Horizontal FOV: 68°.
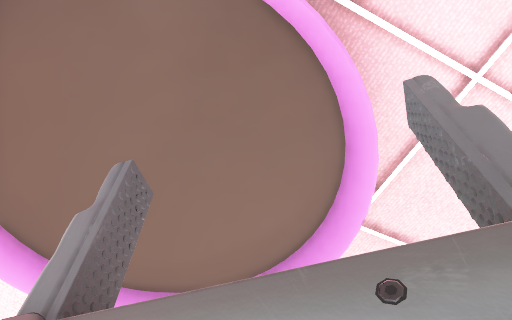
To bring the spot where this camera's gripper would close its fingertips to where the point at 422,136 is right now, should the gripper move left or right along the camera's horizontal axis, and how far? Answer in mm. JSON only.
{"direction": "right", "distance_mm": 54}

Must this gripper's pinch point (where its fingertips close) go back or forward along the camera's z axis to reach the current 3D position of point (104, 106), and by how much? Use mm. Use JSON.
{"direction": "forward", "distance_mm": 76}

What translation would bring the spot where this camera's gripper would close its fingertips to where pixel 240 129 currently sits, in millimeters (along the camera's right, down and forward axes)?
(-14, -12, 86)

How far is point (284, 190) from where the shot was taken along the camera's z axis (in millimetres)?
267

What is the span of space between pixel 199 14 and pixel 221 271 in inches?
8.02

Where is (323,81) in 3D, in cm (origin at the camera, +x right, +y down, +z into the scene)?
(4.0, -4.6, 22.2)

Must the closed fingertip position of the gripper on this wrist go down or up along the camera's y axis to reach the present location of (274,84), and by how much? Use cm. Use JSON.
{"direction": "up", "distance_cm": 3.7}

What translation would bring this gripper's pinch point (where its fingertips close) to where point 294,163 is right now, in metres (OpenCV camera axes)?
(0.022, 0.010, 0.100)

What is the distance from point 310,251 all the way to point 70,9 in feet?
0.725

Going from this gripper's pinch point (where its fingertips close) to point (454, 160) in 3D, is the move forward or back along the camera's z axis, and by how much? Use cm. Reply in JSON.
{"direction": "back", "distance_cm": 4.8}

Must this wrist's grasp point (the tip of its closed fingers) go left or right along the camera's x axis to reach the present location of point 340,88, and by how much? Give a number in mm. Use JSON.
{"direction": "right", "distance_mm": 43}

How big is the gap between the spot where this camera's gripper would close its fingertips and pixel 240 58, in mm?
80

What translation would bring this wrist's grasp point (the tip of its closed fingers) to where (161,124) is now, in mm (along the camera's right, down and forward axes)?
(-64, -15, 83)

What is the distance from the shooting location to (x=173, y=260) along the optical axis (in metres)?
0.306

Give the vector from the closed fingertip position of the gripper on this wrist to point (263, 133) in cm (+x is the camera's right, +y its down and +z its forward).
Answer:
(0.1, -1.0, 8.8)

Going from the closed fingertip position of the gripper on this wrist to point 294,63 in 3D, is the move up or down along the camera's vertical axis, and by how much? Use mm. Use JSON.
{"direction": "up", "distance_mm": 48}

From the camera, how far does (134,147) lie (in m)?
0.247

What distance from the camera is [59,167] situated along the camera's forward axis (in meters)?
0.255

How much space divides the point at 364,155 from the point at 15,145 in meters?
0.222

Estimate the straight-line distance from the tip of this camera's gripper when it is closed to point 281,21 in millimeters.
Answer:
84
